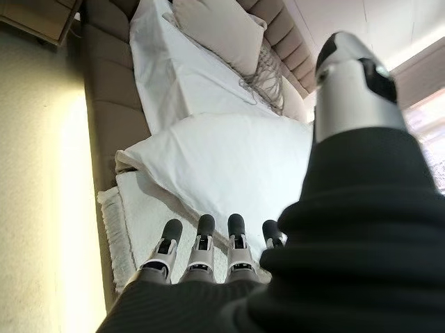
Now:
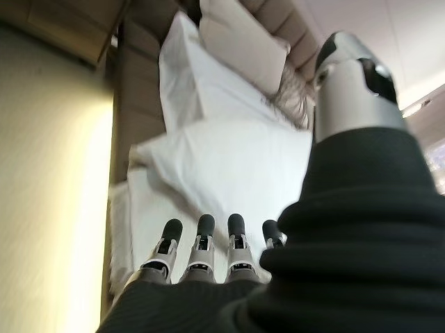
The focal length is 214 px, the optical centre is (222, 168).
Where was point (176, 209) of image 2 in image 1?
[171, 209]
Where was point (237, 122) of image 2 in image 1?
[223, 118]
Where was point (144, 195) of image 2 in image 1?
[136, 198]
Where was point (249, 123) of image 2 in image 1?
[234, 118]
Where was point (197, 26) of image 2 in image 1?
[170, 2]
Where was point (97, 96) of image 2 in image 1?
[64, 82]
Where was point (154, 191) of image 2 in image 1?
[146, 193]
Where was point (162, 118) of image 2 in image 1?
[141, 110]
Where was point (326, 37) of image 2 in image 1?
[300, 13]
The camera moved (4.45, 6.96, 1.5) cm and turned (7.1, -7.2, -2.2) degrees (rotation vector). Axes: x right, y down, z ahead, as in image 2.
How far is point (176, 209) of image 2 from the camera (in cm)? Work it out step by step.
In image 1: (171, 209)
Lens distortion: small
Without the rotation = (171, 209) rotated by (-7.1, 7.2, 2.2) degrees = (196, 235)
Disparity in y = 235 - 209 = 26 px
Pixels from centre = 235 - 168 = 67 px
Depth = (focal length * move down - pixels from centre * move ahead) / disparity = (214 * 6.96 - 67 * 1.5) / 26 = (1489.44 - 100.5) / 26 = 1388.94 / 26 = 53.4 cm
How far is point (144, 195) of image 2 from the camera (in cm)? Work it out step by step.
In image 1: (136, 198)
Lens distortion: small
Without the rotation = (136, 198) rotated by (-7.1, 7.2, 2.2) degrees = (163, 221)
Disparity in y = 221 - 195 = 26 px
Pixels from centre = 221 - 168 = 53 px
Depth = (focal length * move down - pixels from centre * move ahead) / disparity = (214 * 6.96 - 53 * 1.5) / 26 = (1489.44 - 79.5) / 26 = 1409.94 / 26 = 54.2 cm
